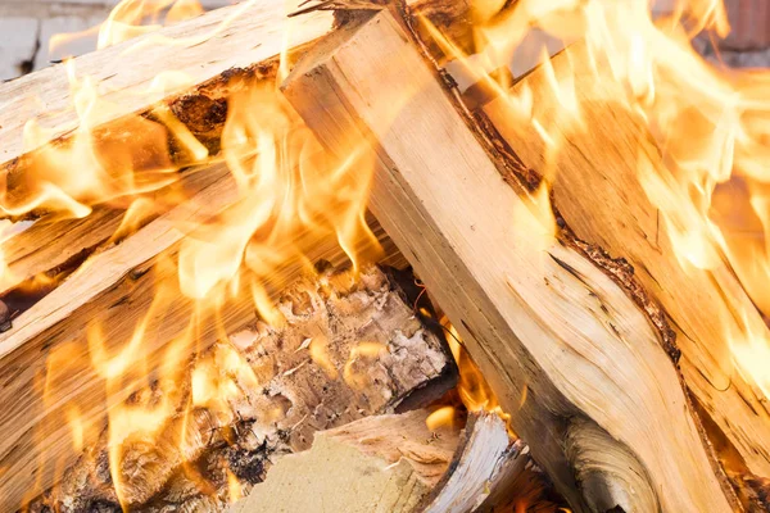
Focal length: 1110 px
Input: need distance the surface at x=504, y=289 to the surface at x=588, y=332
[centimeters]
Output: Approx. 5 cm.
Input: In this photo, does the wooden plank at pixel x=510, y=282 lie less than 100 cm from the point the shot was taken from? Reply YES or NO.
Output: YES.
Input: How far away from the viewer does the surface at x=488, y=185 sit? [centimeters]
Output: Approx. 61 cm.
Input: How much distance lies between the surface at x=560, y=364 and the wooden plank at pixel x=510, y=282, point to point? [centimeters]
Output: Approx. 5 cm.
